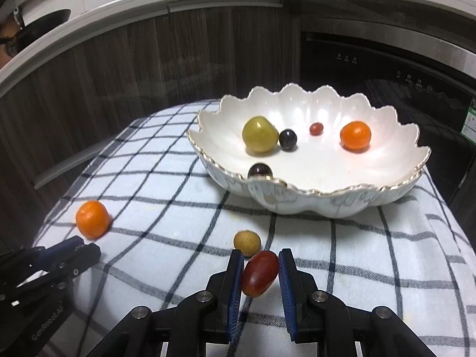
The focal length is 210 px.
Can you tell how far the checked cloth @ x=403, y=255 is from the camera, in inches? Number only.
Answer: 6.5
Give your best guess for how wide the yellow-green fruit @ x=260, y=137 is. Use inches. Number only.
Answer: 1.9
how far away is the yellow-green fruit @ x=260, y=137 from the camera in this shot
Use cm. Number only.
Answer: 26.2
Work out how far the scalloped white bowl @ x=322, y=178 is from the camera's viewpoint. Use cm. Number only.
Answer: 24.4
